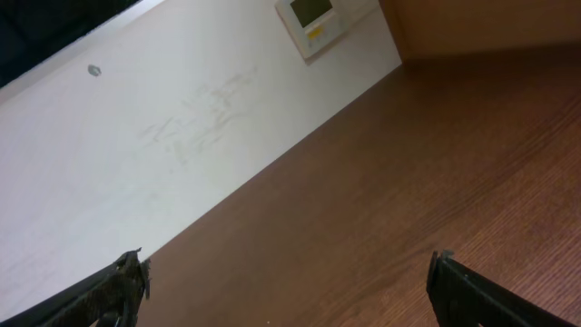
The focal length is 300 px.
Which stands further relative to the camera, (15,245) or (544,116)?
(15,245)

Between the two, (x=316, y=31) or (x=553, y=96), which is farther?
(x=316, y=31)

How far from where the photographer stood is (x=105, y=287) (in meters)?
0.074

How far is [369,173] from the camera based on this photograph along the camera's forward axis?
17.00 inches

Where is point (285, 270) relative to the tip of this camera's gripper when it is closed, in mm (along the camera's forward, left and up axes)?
(269, 3, -98)

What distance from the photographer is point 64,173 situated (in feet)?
1.703

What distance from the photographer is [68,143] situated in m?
0.511

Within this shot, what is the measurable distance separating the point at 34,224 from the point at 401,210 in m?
0.613

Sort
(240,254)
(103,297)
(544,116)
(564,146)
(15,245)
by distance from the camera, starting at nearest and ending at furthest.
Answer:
1. (103,297)
2. (564,146)
3. (544,116)
4. (240,254)
5. (15,245)

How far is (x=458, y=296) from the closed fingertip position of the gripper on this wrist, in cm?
4.9

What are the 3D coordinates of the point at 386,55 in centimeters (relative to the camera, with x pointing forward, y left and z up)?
(69.0, -23.1, 25.0)

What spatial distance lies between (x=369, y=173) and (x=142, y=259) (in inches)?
19.13

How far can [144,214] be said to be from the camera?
0.583m

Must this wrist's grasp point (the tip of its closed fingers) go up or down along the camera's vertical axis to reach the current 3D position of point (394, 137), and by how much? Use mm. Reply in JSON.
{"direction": "up", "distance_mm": 75}

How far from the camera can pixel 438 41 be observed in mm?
605

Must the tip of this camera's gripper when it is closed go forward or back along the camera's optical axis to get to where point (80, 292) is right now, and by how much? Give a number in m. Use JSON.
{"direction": "back", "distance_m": 0.027}

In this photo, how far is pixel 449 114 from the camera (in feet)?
1.446

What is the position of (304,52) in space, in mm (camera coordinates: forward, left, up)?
(609, -35, 228)

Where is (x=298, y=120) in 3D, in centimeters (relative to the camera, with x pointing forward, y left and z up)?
(65.1, -2.3, 9.3)

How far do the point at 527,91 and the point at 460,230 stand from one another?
0.814ft

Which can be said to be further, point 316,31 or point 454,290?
point 316,31

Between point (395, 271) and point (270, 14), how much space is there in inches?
20.20

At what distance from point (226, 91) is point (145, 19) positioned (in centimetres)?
18.2

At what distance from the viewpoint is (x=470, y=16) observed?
0.518 m

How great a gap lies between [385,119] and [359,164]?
5.02 inches

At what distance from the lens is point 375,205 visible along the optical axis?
0.369 meters

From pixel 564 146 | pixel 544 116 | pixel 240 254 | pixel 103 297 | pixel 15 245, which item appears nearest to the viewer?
pixel 103 297
